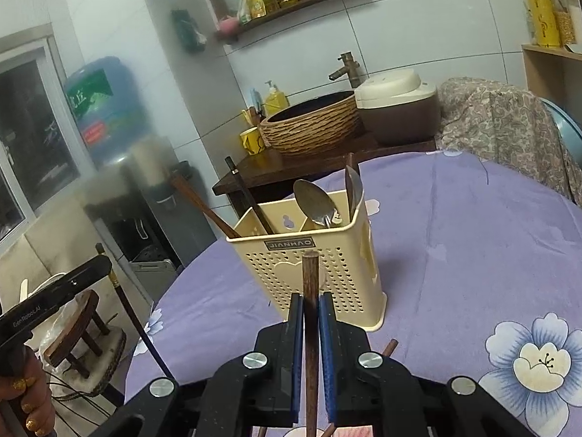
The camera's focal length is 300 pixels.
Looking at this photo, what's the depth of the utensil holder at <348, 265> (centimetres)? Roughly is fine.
28cm.
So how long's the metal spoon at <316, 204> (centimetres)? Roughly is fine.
6cm.
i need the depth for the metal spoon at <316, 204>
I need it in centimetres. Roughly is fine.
32cm.
